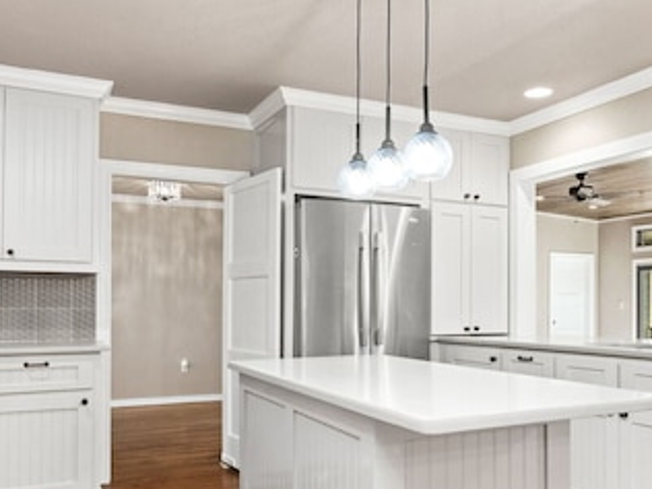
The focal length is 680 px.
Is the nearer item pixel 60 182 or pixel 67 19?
pixel 67 19

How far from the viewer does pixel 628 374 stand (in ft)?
9.85

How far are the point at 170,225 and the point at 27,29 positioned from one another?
4468 mm

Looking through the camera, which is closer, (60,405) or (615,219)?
(60,405)

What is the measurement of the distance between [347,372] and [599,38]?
2.16m

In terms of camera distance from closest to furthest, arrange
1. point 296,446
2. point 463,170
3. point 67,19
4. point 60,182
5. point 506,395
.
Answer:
point 506,395 < point 296,446 < point 67,19 < point 60,182 < point 463,170

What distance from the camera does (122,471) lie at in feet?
15.0

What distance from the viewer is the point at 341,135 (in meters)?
4.41

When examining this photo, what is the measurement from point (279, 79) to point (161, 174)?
106cm

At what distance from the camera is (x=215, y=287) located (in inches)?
313

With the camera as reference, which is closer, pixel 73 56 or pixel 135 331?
pixel 73 56

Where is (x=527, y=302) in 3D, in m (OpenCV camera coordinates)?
(1.45, 0.42, 4.79)

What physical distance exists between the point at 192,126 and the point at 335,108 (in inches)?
39.6

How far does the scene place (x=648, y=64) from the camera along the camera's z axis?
3610 mm

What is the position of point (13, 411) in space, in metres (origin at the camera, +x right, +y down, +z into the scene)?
(-1.56, 0.85, 3.53)

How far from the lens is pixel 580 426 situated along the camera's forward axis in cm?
323

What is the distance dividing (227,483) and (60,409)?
113 centimetres

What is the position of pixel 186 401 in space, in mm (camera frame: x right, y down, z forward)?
(-1549, 1779, 7707)

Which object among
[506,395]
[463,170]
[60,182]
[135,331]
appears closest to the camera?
[506,395]

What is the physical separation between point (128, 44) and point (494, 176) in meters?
2.53

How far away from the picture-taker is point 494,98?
4297 mm

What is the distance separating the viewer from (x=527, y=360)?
12.1ft

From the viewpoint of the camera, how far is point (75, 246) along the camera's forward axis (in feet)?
13.0
